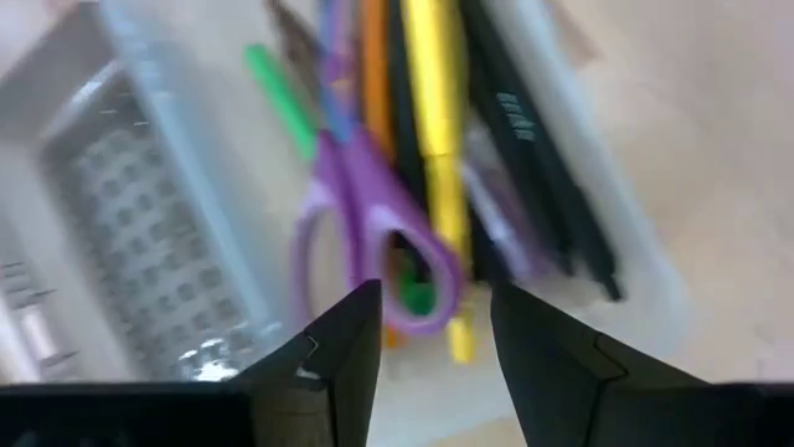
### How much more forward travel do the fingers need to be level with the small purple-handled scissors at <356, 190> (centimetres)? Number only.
3.7

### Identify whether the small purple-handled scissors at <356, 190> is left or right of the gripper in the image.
left

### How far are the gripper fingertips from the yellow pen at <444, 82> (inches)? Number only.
2.7

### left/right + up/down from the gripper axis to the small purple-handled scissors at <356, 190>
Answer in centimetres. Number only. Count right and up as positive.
-2.5, 2.0

